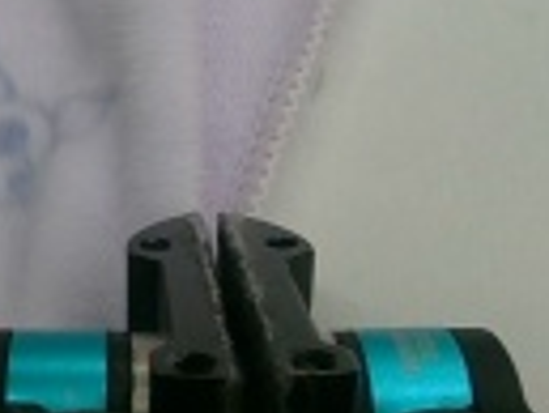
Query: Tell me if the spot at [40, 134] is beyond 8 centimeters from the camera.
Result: yes
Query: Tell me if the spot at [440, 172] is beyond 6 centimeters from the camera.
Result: yes
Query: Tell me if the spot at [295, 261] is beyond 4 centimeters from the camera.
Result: yes
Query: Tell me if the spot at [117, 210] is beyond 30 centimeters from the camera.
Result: no
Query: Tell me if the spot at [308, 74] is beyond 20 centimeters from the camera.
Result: no
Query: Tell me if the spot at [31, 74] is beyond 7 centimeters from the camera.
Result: yes
